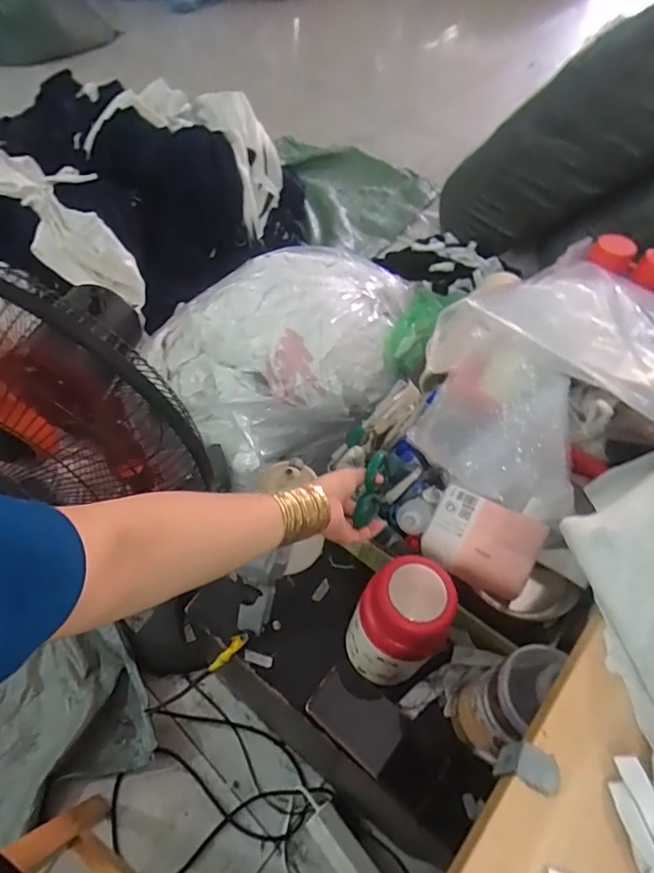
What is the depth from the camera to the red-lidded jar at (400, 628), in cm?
60.8
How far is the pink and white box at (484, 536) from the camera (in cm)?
62.3
